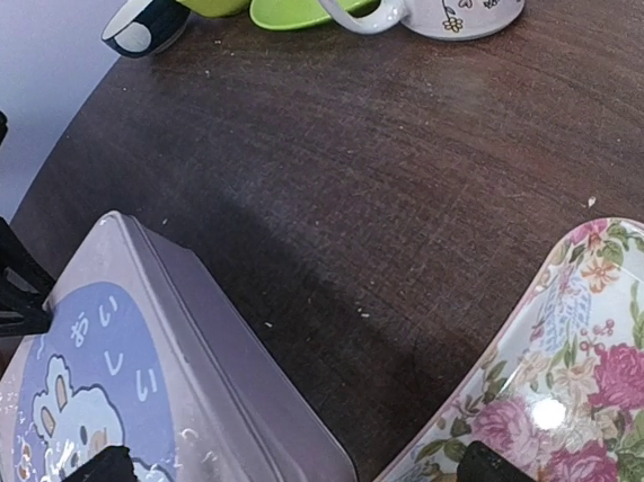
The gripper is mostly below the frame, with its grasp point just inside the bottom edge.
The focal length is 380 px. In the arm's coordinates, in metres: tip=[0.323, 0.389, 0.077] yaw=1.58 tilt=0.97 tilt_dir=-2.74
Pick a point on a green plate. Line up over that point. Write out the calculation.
Green plate: pixel (268, 14)
Where the gripper would land: (368, 458)
Gap right in the image ≈ -0.035 m
Gap up in the image ≈ 0.323 m
Image right, in the arm's axes = (cos(yaw), sin(yaw)) = (cos(1.58), sin(1.58)) = (-0.009, 1.000)
Image up, in the arm's axes = (-sin(yaw), cos(yaw)) = (-1.000, -0.009)
Move = gap right · image right + gap up · image up = -0.035 · (-0.009, 1.000) + 0.323 · (-1.000, -0.009) = (-0.323, -0.038) m
Goal = tip + move = (0.323, 0.389) + (-0.323, -0.038) = (0.000, 0.351) m
Length of the move = √((-0.323)² + (-0.038)²) = 0.325 m
Already lined up (within 0.02 m)? 0.325 ≥ 0.02, so no
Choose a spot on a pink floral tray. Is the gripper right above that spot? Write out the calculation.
Pink floral tray: pixel (552, 396)
Where the gripper would land: (368, 458)
Gap right in the image ≈ 0.074 m
Gap up in the image ≈ 0.014 m
Image right, in the arm's axes = (cos(yaw), sin(yaw)) = (cos(1.58), sin(1.58)) = (-0.009, 1.000)
Image up, in the arm's axes = (-sin(yaw), cos(yaw)) = (-1.000, -0.009)
Move = gap right · image right + gap up · image up = 0.074 · (-0.009, 1.000) + 0.014 · (-1.000, -0.009) = (-0.015, 0.074) m
Goal = tip + move = (0.323, 0.389) + (-0.015, 0.074) = (0.308, 0.463) m
Length of the move = √((-0.015)² + 0.074²) = 0.076 m
Lined up (within 0.02 m)? 0.076 ≥ 0.02, so no
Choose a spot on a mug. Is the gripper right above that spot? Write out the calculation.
Mug: pixel (442, 19)
Where the gripper would land: (368, 458)
Gap right in the image ≈ 0.083 m
Gap up in the image ≈ 0.208 m
Image right, in the arm's axes = (cos(yaw), sin(yaw)) = (cos(1.58), sin(1.58)) = (-0.009, 1.000)
Image up, in the arm's axes = (-sin(yaw), cos(yaw)) = (-1.000, -0.009)
Move = gap right · image right + gap up · image up = 0.083 · (-0.009, 1.000) + 0.208 · (-1.000, -0.009) = (-0.209, 0.081) m
Goal = tip + move = (0.323, 0.389) + (-0.209, 0.081) = (0.114, 0.470) m
Length of the move = √((-0.209)² + 0.081²) = 0.224 m
Lined up (within 0.02 m)? 0.224 ≥ 0.02, so no
